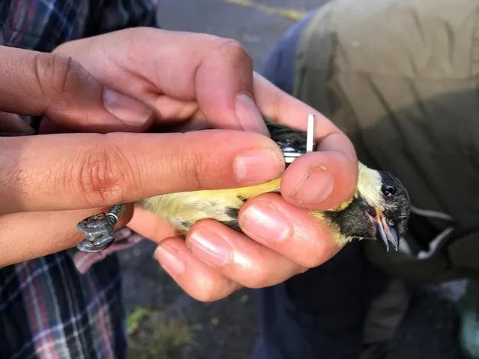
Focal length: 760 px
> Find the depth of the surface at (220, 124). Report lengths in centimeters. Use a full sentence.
The distance from the camera to the surface at (220, 124) is 24.5 centimeters.
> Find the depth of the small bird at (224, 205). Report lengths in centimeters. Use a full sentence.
The distance from the camera to the small bird at (224, 205) is 24.5 centimeters.
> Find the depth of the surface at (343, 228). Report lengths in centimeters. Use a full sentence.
The distance from the camera to the surface at (343, 228) is 25.1 centimeters.
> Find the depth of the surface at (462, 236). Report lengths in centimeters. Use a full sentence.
The distance from the camera to the surface at (462, 236) is 28.9 centimeters.
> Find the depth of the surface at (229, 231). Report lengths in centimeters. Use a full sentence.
The distance from the camera to the surface at (229, 231) is 24.6 centimeters.
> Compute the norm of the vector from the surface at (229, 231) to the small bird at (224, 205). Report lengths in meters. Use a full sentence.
Measured in 3D, the distance from the surface at (229, 231) to the small bird at (224, 205) is 0.009 meters.
